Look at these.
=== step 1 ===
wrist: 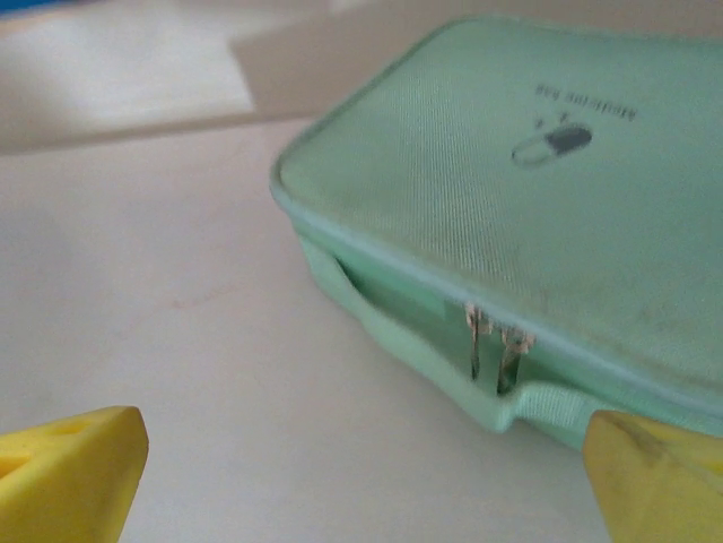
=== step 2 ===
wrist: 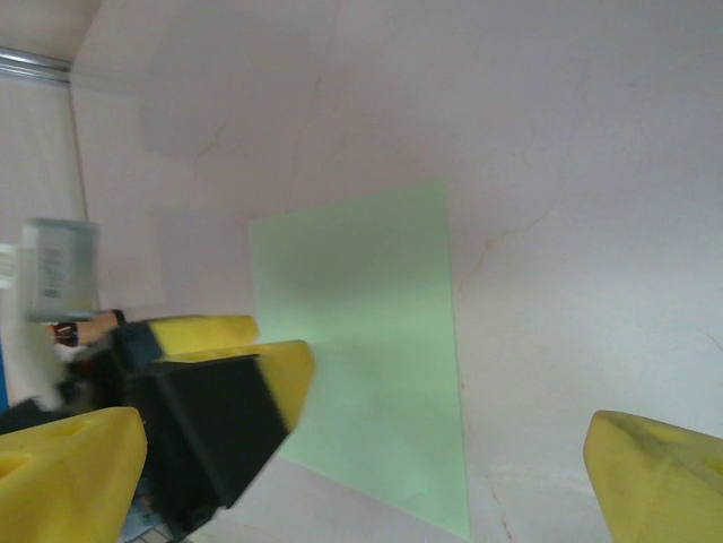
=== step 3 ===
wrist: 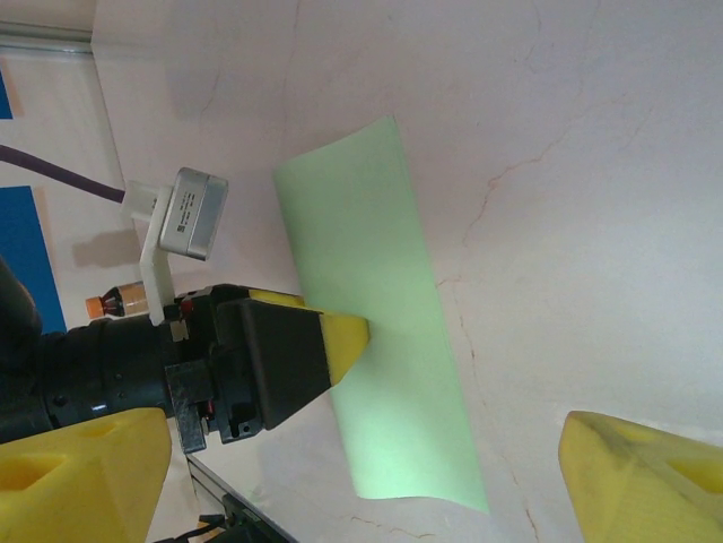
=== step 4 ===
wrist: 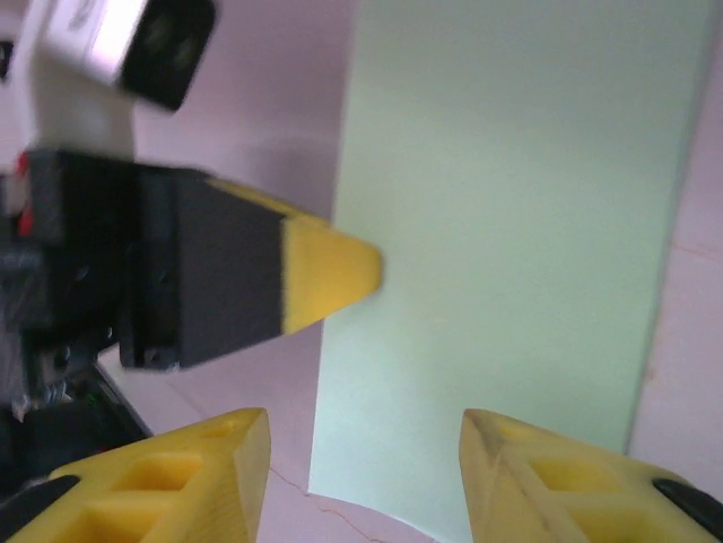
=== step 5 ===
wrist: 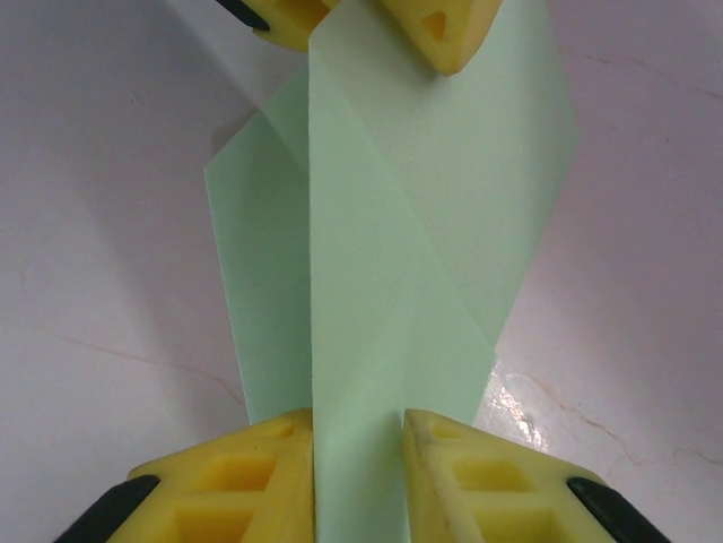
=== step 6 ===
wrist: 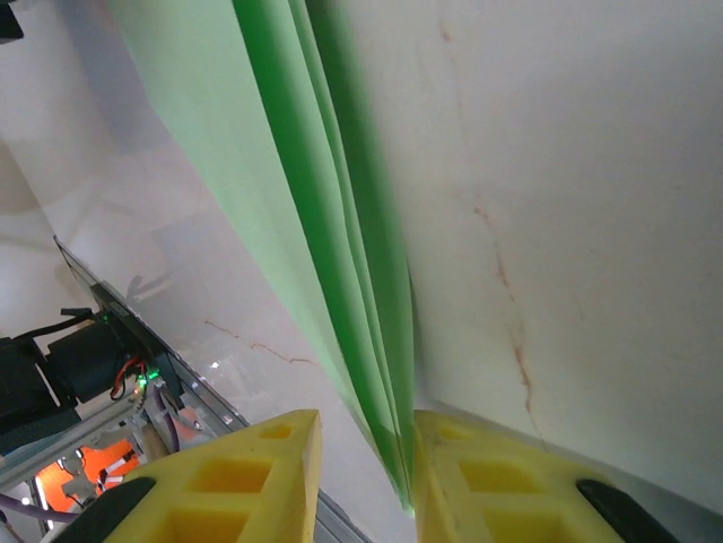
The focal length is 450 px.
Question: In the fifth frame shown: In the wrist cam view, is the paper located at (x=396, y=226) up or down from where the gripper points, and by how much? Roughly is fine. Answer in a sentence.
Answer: In the tool frame, the up-or-down offset from the tool line to the paper located at (x=396, y=226) is 0.04 meters up.

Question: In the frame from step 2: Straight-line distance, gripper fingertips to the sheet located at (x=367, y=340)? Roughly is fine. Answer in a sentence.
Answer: The distance from the fingertips to the sheet located at (x=367, y=340) is 0.19 meters.

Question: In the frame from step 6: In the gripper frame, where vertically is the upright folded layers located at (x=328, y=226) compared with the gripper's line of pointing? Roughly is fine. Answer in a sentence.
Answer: Viewed through the wrist-mounted camera, the upright folded layers located at (x=328, y=226) are displaced vertically from the gripper's boresight by 0.04 meters up.

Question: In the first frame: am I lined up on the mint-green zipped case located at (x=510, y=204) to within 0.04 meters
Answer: Nope.

